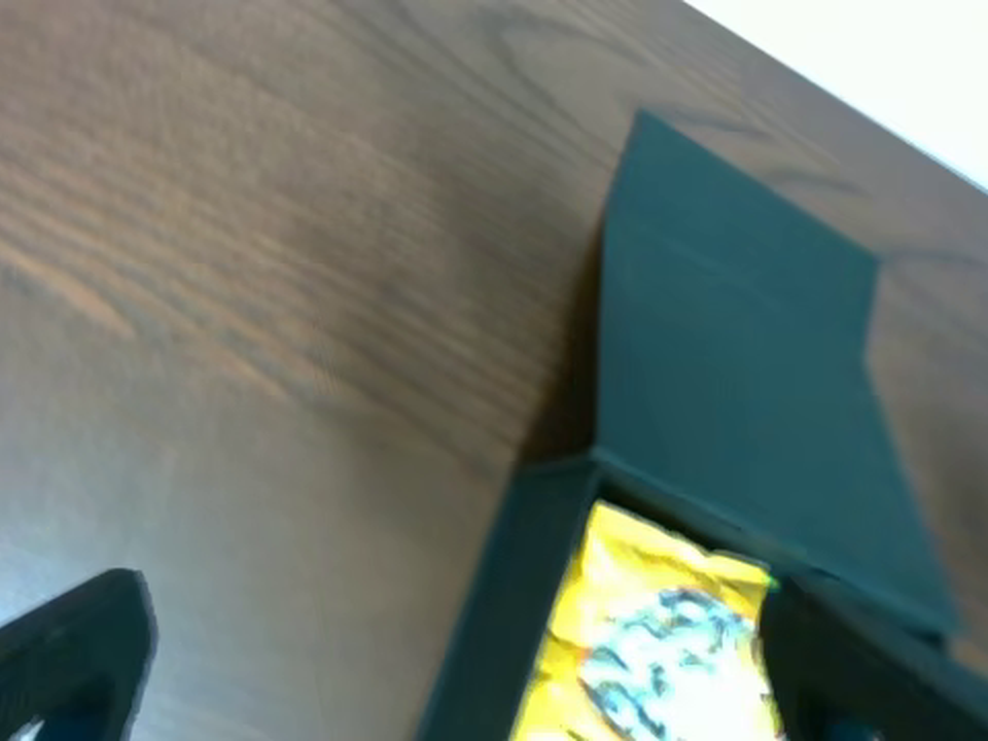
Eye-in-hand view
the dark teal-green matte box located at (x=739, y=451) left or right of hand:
Right.
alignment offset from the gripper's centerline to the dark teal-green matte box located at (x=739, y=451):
Right 0.13 meters; down 0.10 meters.
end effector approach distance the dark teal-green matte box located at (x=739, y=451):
0.19 meters.
